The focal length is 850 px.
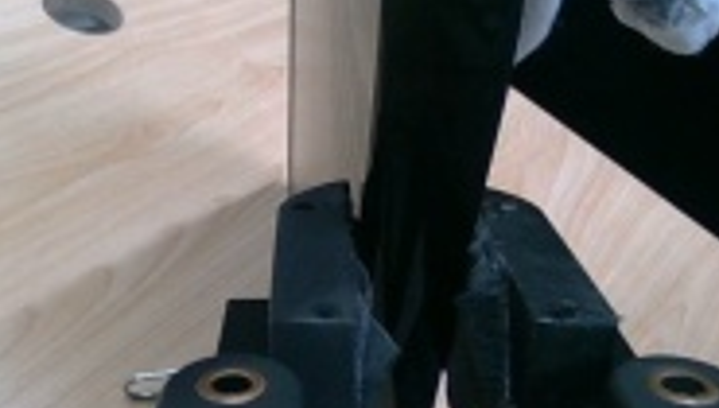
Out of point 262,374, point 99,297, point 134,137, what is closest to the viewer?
point 262,374

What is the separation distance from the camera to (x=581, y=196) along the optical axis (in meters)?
0.585

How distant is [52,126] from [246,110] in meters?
0.120

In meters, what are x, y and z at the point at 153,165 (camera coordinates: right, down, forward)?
(-0.110, -0.020, 0.444)

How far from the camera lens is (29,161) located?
1.349 feet

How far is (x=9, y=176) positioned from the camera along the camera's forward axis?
1.310 feet

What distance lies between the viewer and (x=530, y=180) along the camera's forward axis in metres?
0.575

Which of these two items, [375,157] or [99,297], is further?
[99,297]

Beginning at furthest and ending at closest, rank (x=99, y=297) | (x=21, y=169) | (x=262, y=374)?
(x=21, y=169), (x=99, y=297), (x=262, y=374)

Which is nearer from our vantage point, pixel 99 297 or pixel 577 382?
pixel 577 382

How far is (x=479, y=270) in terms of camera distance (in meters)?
0.089

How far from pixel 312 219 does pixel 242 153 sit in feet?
1.245

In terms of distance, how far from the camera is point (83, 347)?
348mm

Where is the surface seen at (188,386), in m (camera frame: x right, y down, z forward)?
(-0.015, 0.016, 0.074)

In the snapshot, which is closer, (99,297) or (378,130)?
(378,130)

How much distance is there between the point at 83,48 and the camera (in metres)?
0.491

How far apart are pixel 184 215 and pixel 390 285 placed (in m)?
0.349

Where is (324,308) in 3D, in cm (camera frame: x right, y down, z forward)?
(-0.4, 1.0, 8.3)

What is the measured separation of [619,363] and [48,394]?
293 millimetres

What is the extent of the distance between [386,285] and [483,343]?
0.038ft

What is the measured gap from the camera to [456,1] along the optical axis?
0.074 meters

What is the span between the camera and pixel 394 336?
9.1 centimetres

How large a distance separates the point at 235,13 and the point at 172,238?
22.5 centimetres
